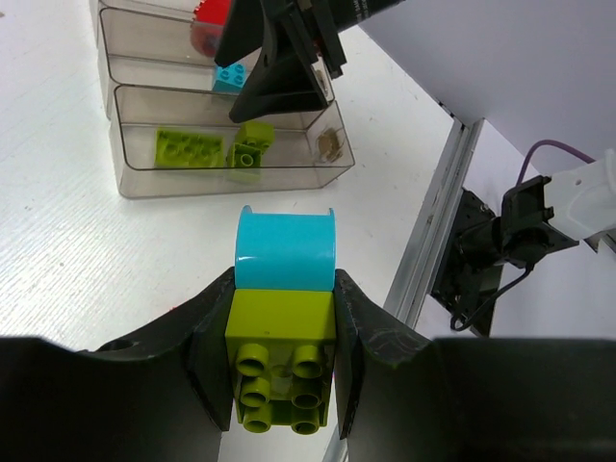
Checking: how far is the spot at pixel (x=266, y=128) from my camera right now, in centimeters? 40.1 centimeters.
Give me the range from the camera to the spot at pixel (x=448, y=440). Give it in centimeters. 3.8 centimeters.
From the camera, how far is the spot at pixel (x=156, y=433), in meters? 0.063 meters.
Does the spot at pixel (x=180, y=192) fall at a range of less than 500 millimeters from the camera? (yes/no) Yes.
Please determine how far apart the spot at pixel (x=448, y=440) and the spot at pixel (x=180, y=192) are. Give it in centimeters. 35.4 centimeters.
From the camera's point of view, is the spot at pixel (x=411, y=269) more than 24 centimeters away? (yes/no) Yes.
